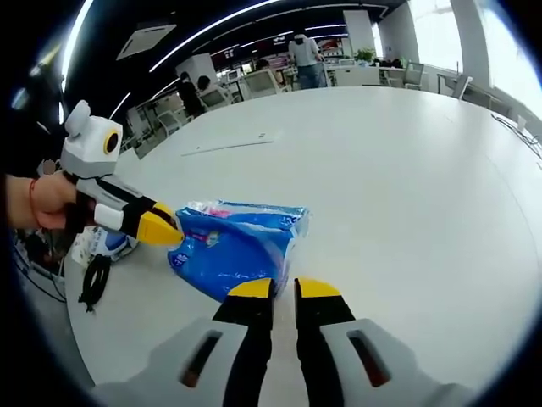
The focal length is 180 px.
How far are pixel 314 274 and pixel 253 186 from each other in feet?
0.465

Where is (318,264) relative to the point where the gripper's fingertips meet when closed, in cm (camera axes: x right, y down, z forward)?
(2.0, -0.2, 0.5)

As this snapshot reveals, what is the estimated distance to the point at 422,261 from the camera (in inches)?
4.09

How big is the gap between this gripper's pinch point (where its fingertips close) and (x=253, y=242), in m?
0.039

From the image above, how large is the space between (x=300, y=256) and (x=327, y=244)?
2.5 cm

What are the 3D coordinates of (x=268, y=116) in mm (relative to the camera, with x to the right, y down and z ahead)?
(-32, -235, 480)

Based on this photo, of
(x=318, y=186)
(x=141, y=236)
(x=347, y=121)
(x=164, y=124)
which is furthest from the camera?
(x=164, y=124)

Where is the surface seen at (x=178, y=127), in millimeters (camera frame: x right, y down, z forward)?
(-1825, -1265, 2663)

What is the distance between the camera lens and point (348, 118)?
0.345 metres

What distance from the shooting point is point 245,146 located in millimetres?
346

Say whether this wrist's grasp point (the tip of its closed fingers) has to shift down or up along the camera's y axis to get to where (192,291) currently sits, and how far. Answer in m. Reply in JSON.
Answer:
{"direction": "down", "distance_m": 0.032}

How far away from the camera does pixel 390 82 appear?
1974 millimetres

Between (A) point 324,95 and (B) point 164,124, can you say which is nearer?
(A) point 324,95

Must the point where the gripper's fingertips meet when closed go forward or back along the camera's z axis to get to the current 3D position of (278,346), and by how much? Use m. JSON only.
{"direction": "back", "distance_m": 0.037}

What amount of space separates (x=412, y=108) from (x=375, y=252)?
0.463 meters

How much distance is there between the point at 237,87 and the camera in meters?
3.062

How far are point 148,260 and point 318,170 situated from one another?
0.831ft

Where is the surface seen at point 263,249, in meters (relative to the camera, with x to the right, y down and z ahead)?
(-0.012, 0.039, 0.131)

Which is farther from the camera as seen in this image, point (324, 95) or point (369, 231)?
point (324, 95)

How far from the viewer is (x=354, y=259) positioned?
0.128m

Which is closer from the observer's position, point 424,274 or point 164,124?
point 424,274

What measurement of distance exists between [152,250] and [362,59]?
11.776 feet

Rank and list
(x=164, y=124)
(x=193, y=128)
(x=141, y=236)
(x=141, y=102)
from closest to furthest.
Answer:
(x=141, y=236)
(x=193, y=128)
(x=164, y=124)
(x=141, y=102)

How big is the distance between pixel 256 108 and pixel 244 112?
51 mm

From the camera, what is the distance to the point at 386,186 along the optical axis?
0.175m

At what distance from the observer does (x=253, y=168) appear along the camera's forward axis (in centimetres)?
26.9

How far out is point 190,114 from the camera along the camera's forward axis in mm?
2929
